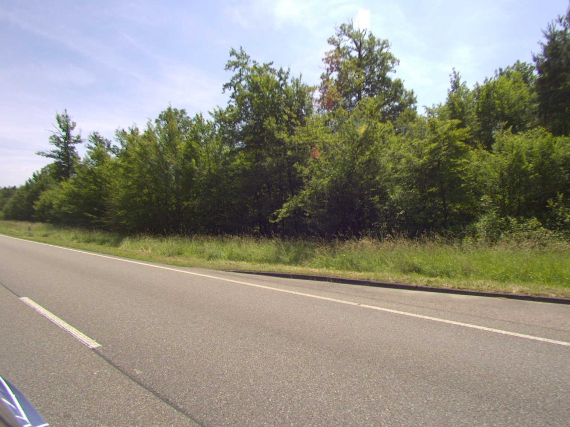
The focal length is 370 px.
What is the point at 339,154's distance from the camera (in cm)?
1778

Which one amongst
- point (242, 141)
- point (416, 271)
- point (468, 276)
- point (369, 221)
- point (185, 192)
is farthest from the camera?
point (185, 192)

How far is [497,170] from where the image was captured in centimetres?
1544

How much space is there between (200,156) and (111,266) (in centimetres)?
1566

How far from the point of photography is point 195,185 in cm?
2517

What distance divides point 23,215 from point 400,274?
88495 mm

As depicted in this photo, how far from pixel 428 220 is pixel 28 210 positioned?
75.4 m

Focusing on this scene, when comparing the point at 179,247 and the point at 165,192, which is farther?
the point at 165,192

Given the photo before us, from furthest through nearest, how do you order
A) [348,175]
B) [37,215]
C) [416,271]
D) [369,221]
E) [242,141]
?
[37,215] > [242,141] > [369,221] > [348,175] > [416,271]

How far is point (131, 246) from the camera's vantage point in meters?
20.4

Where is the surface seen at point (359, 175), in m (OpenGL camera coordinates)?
(3.24, 1.61, -15.83)

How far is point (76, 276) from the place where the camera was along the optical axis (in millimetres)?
10095

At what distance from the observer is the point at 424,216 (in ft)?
46.6

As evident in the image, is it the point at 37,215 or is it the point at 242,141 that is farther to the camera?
the point at 37,215

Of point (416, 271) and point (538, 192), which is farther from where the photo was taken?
point (538, 192)

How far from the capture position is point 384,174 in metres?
16.4

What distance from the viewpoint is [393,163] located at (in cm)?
1727

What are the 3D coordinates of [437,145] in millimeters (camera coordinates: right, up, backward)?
(6694, 2912, -15777)

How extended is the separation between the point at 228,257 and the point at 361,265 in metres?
6.04

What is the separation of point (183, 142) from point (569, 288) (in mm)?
23724

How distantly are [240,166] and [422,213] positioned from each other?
15.3 metres

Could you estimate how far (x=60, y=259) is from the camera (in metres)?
14.7

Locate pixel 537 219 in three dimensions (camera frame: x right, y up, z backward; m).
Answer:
(8.79, -0.19, -12.40)
